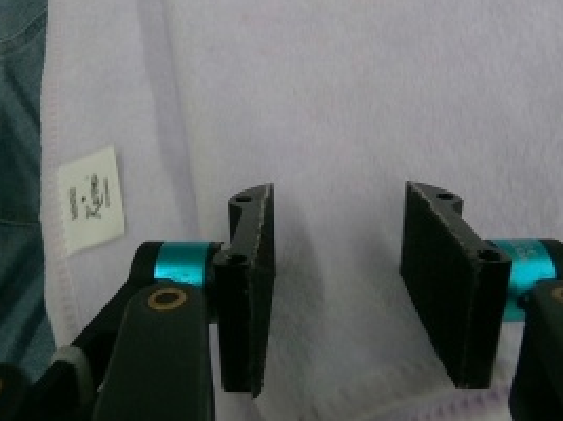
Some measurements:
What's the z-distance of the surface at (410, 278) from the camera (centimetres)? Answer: 10.2 cm.
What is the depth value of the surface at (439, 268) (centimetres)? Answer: 8.2 cm.
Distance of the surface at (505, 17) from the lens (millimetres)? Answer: 146 mm.
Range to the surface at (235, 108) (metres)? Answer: 0.145 m.
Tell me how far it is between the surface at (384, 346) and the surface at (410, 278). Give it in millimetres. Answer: 20 mm.
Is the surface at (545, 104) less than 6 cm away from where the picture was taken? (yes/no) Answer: No.
